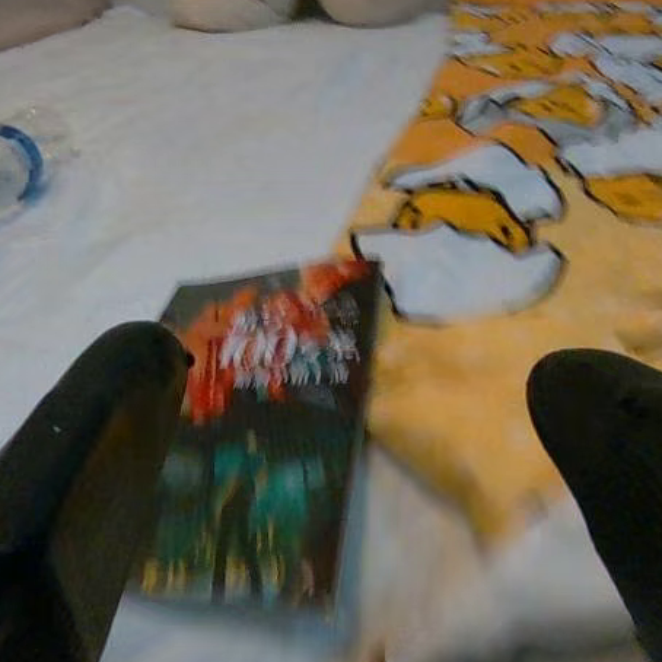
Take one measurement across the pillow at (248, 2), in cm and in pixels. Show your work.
Real size ~ 23.7 cm
Edge pixels: (169, 2), (298, 2)
Size in pixels = 298 - 169 = 129 px
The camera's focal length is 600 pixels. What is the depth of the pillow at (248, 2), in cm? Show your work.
Distance from the camera = focal length * real size / size in pixels = 600 * 23.7 / 129 = 110.2 cm
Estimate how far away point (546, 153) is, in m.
0.525
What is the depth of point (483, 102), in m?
0.646
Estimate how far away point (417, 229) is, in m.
0.424
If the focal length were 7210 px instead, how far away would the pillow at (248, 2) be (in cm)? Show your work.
Distance from the camera = focal length * real size / size in pixels = 7210 * 23.7 / 129 = 1324.6 cm
